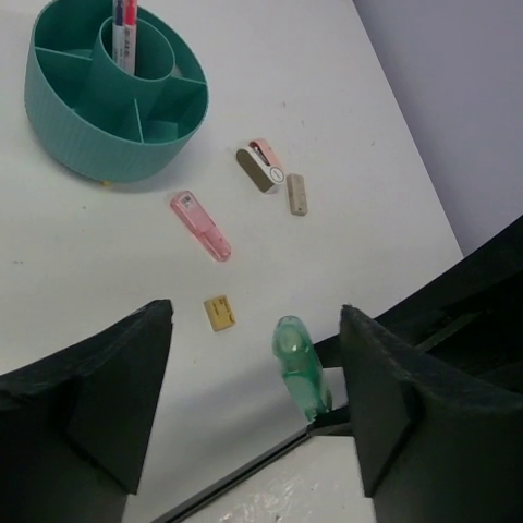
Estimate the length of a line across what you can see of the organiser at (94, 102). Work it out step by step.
True span: about 14.8 cm
Opposite edges: (27, 77), (206, 107)
Span in the image = sqrt((206 - 27)^2 + (107 - 77)^2) = 181 px
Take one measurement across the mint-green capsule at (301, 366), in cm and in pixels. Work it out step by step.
True span: about 1.7 cm
Opposite edges: (281, 375), (319, 360)
Span in the image = sqrt((319 - 281)^2 + (375 - 360)^2) = 41 px
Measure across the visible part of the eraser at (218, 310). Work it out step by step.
True span: about 3.3 cm
Opposite edges: (214, 297), (224, 328)
Span in the image = sqrt((224 - 214)^2 + (328 - 297)^2) = 33 px
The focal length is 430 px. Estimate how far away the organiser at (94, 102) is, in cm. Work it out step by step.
Depth = focal length * true span / span in the image = 430 * 14.8 / 181 = 35.2 cm
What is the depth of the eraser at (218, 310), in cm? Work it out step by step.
Depth = focal length * true span / span in the image = 430 * 3.3 / 33 = 43.0 cm
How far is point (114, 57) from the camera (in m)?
0.35
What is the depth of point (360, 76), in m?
0.74
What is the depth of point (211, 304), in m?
0.43
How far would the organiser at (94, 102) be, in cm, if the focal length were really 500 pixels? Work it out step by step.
Depth = focal length * true span / span in the image = 500 * 14.8 / 181 = 40.9 cm
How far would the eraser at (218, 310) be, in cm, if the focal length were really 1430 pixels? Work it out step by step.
Depth = focal length * true span / span in the image = 1430 * 3.3 / 33 = 143.0 cm
